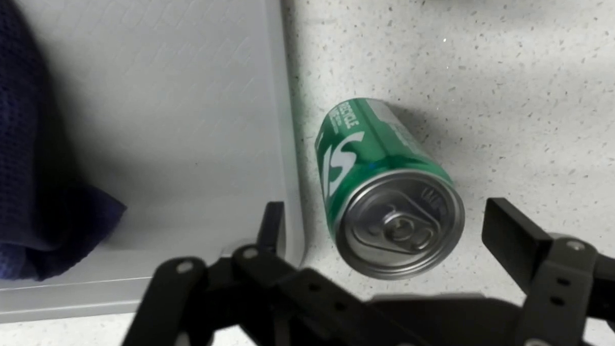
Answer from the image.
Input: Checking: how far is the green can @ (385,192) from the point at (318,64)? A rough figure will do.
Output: I'd say 109 mm.
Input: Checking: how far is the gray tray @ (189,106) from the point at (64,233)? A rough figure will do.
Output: I'd say 113 mm.
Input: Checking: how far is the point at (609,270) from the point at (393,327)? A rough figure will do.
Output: I'd say 77 mm.
